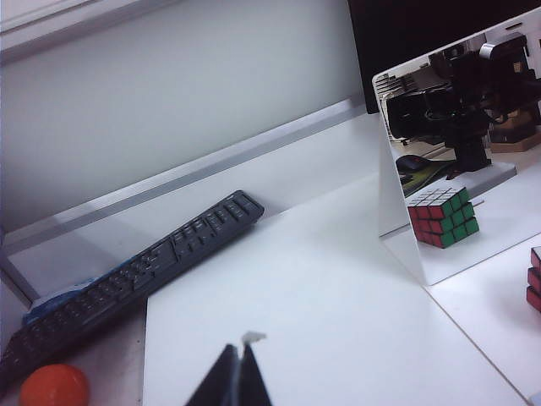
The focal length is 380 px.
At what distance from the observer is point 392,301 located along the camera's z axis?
0.42 meters

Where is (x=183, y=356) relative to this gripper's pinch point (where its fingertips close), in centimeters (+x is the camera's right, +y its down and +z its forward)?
(-10.0, 13.9, 35.2)

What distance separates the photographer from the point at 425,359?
35.7cm

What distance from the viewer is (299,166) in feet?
2.38

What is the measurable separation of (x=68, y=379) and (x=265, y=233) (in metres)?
0.32

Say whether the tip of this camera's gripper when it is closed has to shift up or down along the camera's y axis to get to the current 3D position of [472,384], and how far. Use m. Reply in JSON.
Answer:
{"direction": "down", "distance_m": 0.114}

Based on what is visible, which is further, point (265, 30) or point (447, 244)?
point (265, 30)

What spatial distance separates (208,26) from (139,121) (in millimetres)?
196

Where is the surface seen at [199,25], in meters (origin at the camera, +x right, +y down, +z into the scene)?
(-0.127, -0.290, 0.628)

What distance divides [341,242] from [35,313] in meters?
0.52

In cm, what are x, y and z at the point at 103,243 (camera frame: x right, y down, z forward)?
(-32.0, 7.2, 70.9)

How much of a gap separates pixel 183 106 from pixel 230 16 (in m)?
0.17

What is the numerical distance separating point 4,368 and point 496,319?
0.61 m

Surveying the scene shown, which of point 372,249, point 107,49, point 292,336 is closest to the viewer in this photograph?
point 292,336

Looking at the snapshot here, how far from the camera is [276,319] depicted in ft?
1.49

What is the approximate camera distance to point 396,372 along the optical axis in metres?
0.35

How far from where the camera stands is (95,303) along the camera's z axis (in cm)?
57.5

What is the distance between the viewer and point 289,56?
0.68 meters

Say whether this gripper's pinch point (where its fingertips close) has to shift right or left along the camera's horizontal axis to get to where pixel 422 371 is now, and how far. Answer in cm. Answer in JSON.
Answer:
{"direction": "right", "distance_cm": 13.9}

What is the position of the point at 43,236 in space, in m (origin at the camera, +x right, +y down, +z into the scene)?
(-0.413, 0.057, 0.680)

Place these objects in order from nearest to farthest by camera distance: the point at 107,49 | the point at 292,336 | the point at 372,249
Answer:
the point at 292,336 < the point at 372,249 < the point at 107,49

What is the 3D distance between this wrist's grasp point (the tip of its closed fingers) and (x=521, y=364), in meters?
0.33

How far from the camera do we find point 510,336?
0.35 metres

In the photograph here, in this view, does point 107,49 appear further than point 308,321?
Yes

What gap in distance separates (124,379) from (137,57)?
48.5 cm

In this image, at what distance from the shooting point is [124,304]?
0.55 m
